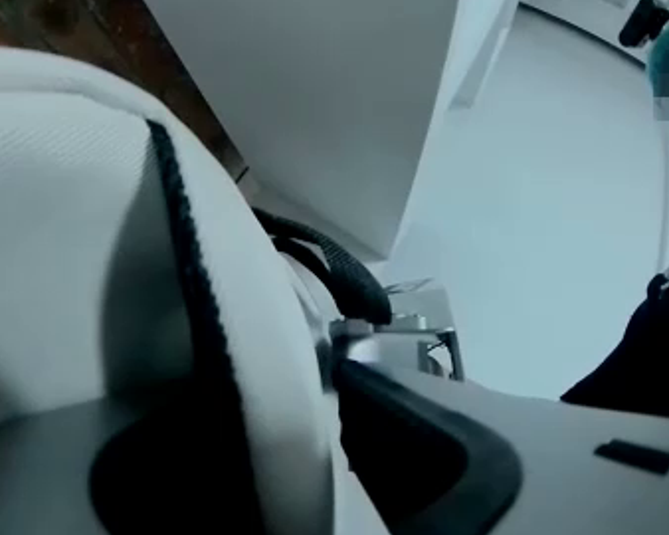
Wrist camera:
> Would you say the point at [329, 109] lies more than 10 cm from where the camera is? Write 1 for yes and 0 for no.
1
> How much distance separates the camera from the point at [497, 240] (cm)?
Maybe 74.9 cm.
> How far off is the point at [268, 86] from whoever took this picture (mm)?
200 mm from the camera.
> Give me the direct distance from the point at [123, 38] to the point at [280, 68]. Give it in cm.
Around 19.7 cm, point to point.
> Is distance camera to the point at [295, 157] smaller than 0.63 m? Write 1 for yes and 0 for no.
1
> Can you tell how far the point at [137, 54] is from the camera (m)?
Its depth is about 0.225 m.
